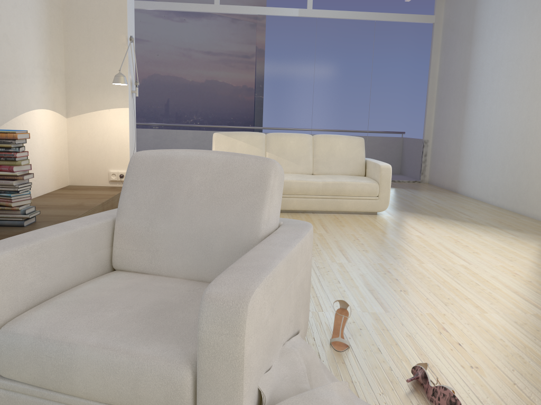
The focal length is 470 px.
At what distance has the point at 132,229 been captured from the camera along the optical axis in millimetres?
1817

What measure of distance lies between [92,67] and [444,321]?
15.3 ft

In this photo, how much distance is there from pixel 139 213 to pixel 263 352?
0.82 m

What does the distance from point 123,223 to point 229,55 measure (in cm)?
1303

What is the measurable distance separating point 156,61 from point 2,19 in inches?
348

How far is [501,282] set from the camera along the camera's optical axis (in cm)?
305

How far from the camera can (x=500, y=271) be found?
10.8 ft

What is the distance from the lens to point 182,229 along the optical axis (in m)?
1.75

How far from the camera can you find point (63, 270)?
5.31 feet

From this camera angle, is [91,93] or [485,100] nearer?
[91,93]

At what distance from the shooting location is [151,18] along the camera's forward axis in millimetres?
12180

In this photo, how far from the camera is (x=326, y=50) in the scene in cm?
796

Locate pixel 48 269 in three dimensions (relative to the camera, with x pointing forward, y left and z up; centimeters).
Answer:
(156, 74, -22)

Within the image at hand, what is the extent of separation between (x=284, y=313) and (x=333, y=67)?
281 inches

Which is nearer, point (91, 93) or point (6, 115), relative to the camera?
point (6, 115)

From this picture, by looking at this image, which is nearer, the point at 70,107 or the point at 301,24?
the point at 70,107

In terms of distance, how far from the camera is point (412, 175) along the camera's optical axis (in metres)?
8.41

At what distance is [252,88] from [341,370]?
1367 centimetres

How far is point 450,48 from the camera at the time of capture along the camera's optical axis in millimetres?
7598

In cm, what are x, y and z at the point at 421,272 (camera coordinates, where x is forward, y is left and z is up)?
(321, -103, -48)

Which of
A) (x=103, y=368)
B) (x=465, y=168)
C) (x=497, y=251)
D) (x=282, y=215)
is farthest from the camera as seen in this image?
(x=465, y=168)

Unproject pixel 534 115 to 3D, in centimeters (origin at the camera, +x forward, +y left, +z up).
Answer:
(537, -302, 100)

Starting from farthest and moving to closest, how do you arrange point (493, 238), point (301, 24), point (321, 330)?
point (301, 24)
point (493, 238)
point (321, 330)
